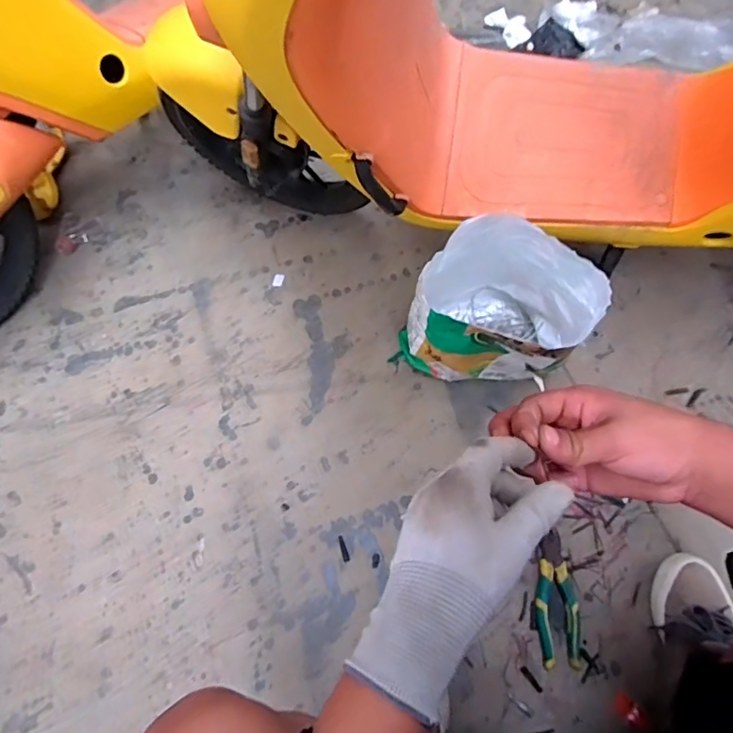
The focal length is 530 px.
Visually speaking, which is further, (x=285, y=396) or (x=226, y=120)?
(x=285, y=396)

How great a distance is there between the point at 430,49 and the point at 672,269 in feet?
2.040

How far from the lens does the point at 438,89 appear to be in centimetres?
76.3

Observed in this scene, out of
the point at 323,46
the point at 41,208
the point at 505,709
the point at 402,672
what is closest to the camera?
the point at 402,672

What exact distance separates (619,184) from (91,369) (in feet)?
3.012

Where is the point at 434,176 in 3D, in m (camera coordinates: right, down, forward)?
(0.100, -0.278, 0.780)

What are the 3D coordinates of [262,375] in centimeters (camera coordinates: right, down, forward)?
(-18.0, 1.6, 93.3)

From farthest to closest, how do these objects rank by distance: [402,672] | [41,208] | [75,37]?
[41,208] → [75,37] → [402,672]

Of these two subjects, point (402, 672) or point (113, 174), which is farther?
point (113, 174)

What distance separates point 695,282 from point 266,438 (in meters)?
0.842

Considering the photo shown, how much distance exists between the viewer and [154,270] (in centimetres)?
103.7

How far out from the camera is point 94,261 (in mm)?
1044

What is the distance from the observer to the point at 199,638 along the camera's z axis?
0.766 meters

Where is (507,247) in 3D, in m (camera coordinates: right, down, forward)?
(0.205, -0.173, 0.772)

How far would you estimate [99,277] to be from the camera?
102.9 centimetres

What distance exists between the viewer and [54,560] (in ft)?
2.672

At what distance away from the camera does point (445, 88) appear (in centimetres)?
78.6

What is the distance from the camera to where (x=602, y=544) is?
31.64 inches

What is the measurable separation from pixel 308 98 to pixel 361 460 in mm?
542

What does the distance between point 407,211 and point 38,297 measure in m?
0.728

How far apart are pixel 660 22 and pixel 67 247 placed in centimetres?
151.1

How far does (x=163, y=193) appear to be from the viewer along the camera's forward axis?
1.127 m

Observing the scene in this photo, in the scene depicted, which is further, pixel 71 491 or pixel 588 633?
pixel 71 491
